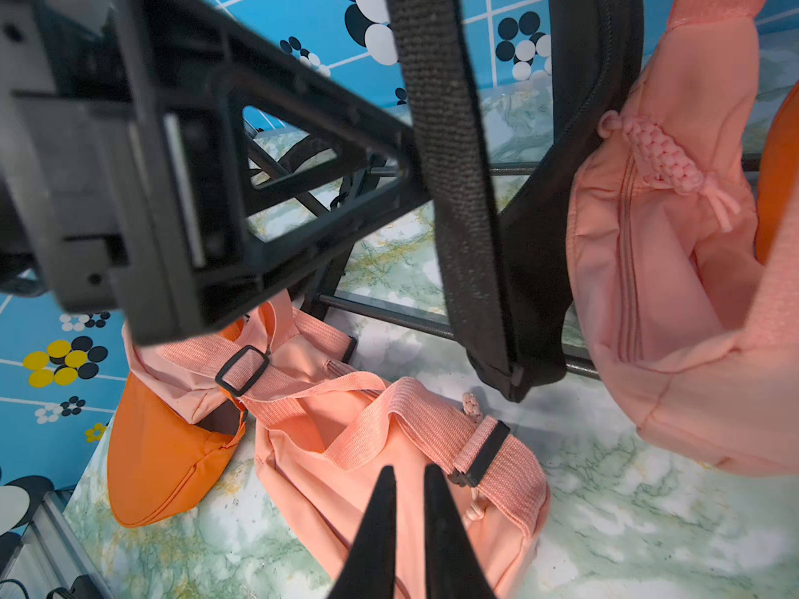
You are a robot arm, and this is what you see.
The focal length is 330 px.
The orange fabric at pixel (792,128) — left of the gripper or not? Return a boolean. False
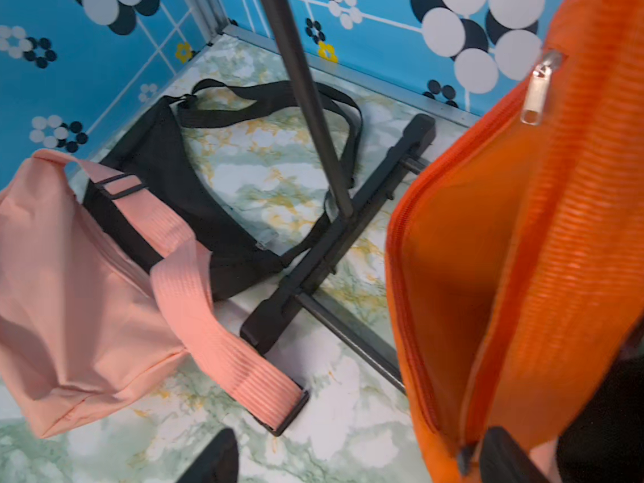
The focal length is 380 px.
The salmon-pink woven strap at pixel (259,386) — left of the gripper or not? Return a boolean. True
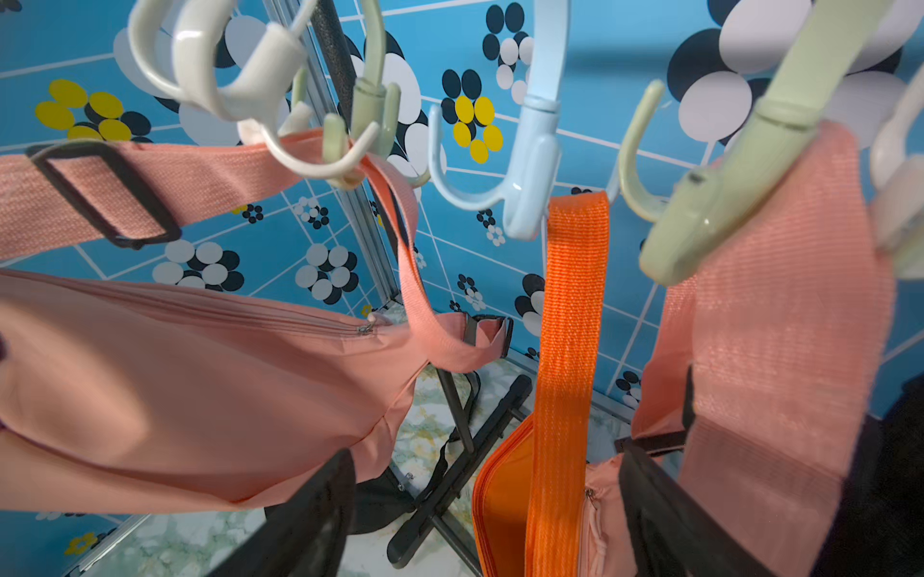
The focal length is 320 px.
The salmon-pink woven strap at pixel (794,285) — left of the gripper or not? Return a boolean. False
